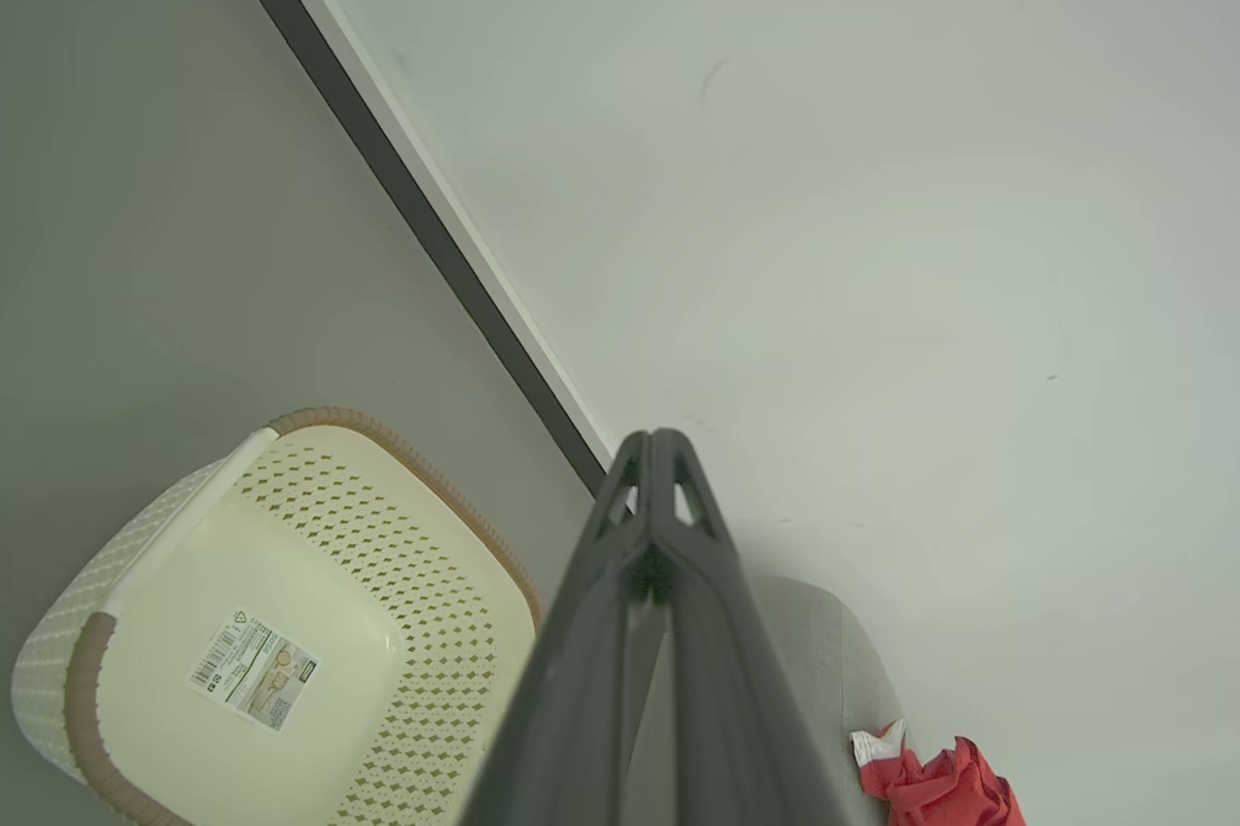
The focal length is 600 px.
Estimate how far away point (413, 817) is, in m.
0.435
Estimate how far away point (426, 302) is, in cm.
64.5
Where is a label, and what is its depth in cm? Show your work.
Position in the image: (256, 666)
Opposite edges: (209, 644), (298, 697)
Span in the image = sqrt((298 - 209)^2 + (697 - 644)^2) = 104 px
Actual span: about 7.9 cm
Depth = focal length * actual span / span in the image = 600 * 7.9 / 104 = 45.6 cm
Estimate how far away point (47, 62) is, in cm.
37.4
